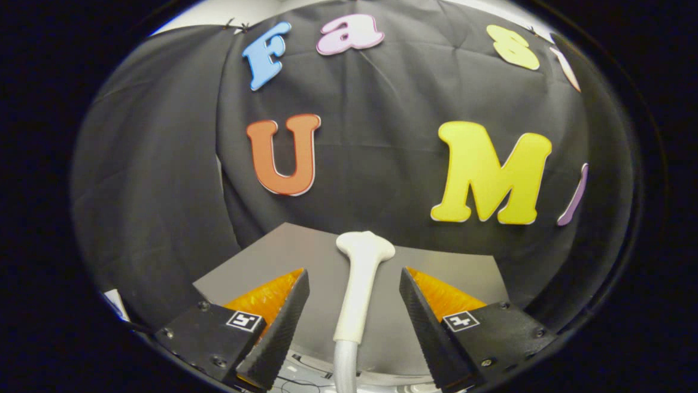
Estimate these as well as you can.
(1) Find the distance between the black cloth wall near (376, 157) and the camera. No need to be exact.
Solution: 53 centimeters
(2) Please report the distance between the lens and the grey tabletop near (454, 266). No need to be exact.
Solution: 33 centimeters
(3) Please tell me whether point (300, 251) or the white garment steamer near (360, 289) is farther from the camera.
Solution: point (300, 251)
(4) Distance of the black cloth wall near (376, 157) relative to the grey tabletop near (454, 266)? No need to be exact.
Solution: 37 centimeters
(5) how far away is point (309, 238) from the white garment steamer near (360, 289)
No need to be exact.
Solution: 23 centimeters
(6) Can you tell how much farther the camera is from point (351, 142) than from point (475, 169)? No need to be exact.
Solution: 12 centimeters
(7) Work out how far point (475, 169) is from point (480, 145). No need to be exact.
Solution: 7 centimeters
